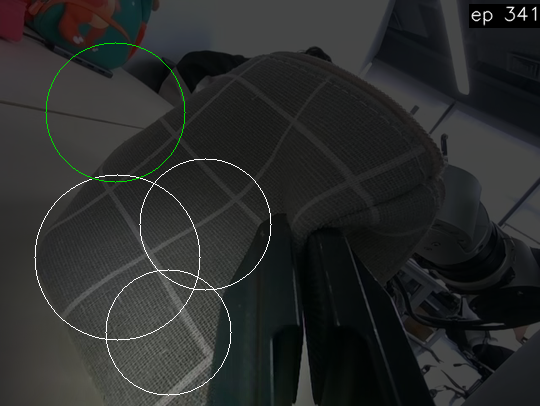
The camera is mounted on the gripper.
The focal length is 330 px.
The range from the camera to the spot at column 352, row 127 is 0.10 m.
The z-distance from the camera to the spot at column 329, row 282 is 0.07 m.
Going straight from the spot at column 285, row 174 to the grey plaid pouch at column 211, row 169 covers 0.03 m.
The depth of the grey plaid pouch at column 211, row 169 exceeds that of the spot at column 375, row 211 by 0.04 m.
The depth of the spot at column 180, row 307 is 0.10 m.
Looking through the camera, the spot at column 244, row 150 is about 0.12 m away.
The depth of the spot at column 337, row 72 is 0.11 m.
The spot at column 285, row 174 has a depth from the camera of 0.11 m.
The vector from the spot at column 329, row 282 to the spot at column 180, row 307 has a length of 0.05 m.
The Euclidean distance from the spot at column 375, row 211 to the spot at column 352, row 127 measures 0.03 m.
